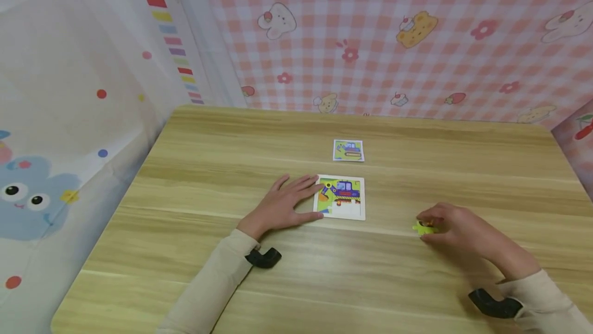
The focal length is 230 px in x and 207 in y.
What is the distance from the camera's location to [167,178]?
54.6cm

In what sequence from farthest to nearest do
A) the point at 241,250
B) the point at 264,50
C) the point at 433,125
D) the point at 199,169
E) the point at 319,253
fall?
the point at 433,125
the point at 199,169
the point at 264,50
the point at 319,253
the point at 241,250

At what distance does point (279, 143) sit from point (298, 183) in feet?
0.47

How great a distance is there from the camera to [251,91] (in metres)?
0.61

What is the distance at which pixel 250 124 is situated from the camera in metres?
0.63

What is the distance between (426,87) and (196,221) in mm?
611

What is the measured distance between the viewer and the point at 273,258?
42.5 centimetres

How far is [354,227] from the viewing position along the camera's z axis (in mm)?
468

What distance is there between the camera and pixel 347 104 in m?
0.61

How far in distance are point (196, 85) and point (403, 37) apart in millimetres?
502

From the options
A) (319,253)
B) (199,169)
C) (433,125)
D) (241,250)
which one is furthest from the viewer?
(433,125)

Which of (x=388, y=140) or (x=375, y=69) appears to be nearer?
(x=375, y=69)

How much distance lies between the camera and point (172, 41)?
1.653 ft

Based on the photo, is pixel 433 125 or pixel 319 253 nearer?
pixel 319 253

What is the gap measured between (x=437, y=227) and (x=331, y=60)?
0.45m

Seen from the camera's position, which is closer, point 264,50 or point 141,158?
point 264,50

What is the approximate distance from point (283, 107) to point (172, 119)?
31.0 centimetres

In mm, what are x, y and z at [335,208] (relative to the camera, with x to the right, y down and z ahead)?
(78, 99, 494)

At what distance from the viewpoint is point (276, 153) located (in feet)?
1.89

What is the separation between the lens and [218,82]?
596 millimetres

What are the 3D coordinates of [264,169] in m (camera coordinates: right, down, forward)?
(-0.081, 0.006, 0.552)

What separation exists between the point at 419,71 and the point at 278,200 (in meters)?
0.43

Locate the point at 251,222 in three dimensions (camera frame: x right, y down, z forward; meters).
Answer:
(-0.086, 0.112, 0.419)
